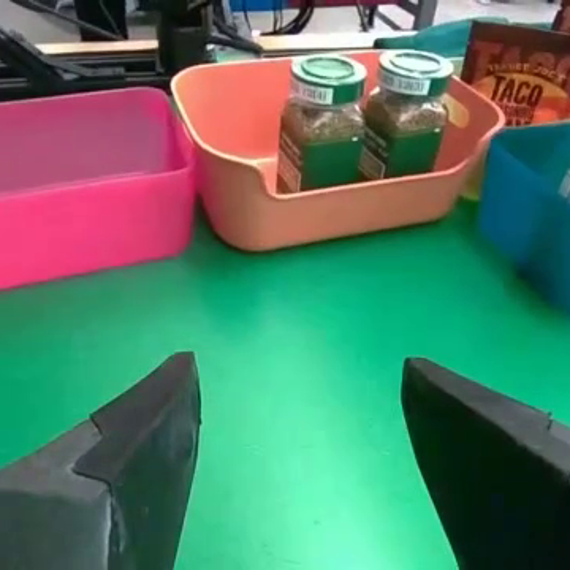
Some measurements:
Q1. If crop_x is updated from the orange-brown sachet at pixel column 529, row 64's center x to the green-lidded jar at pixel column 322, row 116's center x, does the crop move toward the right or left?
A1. left

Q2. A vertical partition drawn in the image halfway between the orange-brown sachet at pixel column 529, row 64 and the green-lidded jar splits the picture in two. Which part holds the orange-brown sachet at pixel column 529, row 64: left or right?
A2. right

